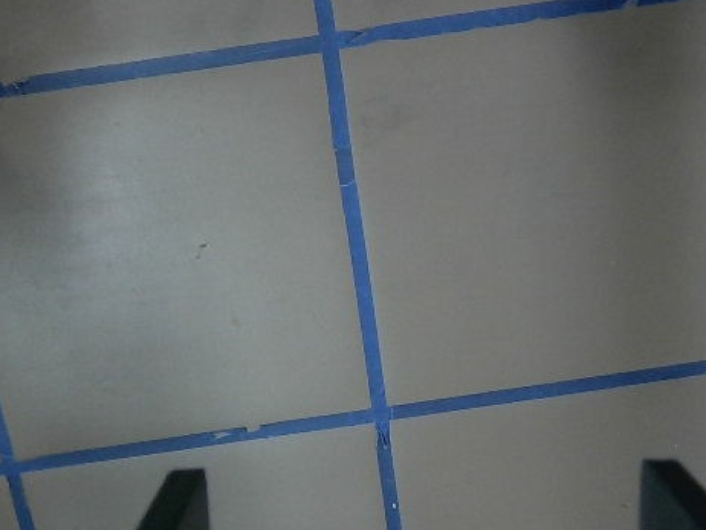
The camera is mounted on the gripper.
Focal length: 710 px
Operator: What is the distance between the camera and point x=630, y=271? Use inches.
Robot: 17.6
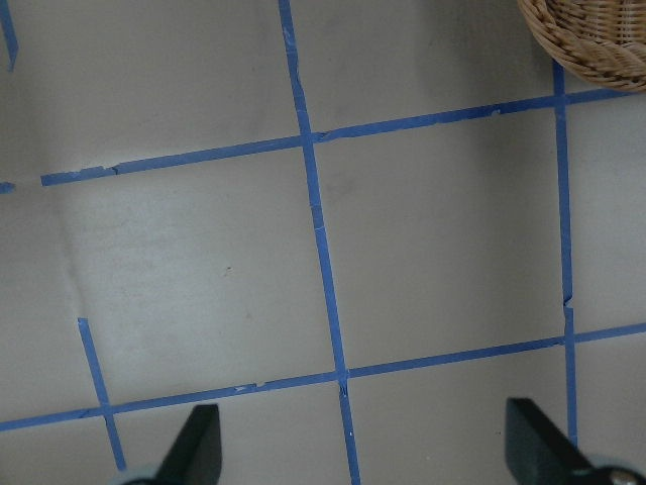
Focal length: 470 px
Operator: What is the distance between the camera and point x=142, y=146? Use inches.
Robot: 16.9
